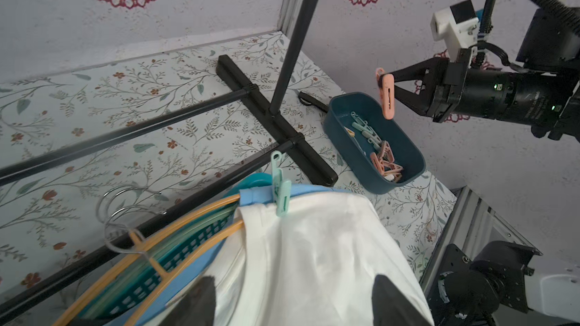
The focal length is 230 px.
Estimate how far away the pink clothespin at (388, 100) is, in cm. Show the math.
Physical size ≈ 6.6 cm
Edges: (383, 70), (392, 118)
Size in pixels = sqrt((392 - 383)^2 + (118 - 70)^2) = 49 px
Distance from the camera = focal length * physical size / size in pixels = 230 * 6.6 / 49 = 31.0 cm
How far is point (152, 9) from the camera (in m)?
0.490
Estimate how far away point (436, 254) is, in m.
0.475
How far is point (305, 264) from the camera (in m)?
0.244
